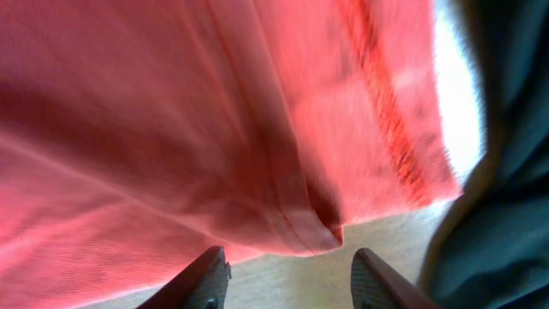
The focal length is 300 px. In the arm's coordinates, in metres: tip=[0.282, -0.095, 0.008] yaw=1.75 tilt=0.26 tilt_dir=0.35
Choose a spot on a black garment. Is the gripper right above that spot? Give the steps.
Black garment: at (509, 271)
Spot straight below the gripper: (286, 219)
Gap right in the picture ≈ 0.082 m
Gap up in the picture ≈ -0.016 m
Picture right, in the arm's axes = (cos(yaw), sin(yaw)) = (cos(1.75), sin(1.75)) = (-0.178, 0.984)
Picture up, in the arm's axes = (-sin(yaw), cos(yaw)) = (-0.984, -0.178)
Move = gap right × picture right + gap up × picture up = 0.082 × (-0.178, 0.984) + (-0.016) × (-0.984, -0.178) = (0.001, 0.084) m
Target = tip + move = (0.282, -0.095) + (0.001, 0.084) = (0.283, -0.011) m
Distance to move = √(0.001² + 0.084²) = 0.084 m
Lined up (within 0.02 m)? 0.084 ≥ 0.02, so no
